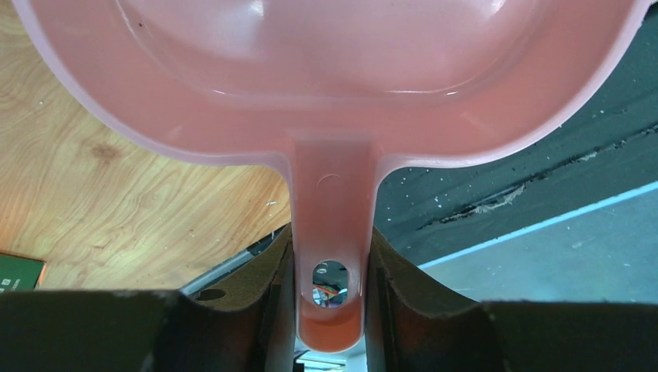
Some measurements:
Tell me how far into the scene the pan seen at (334, 77) sits, measured from the camera. Use cm.
=> From the lens, the pan seen at (334, 77) is about 10.9cm away.
What's the z-distance of pixel (517, 181) from the camera, in cm?
=> From the lens, pixel (517, 181) is about 19.0cm away.
Along the viewing direction, how far away is pixel (362, 246), in cm?
=> Pixel (362, 246) has a depth from the camera of 10.7cm.
What depth does the camera see pixel (234, 129) at, in cm?
=> The camera's distance to pixel (234, 129) comes out to 10.0cm.
From this vantage point, how far off is pixel (574, 115), in cm?
=> Measured from the camera, pixel (574, 115) is 15.3cm away.
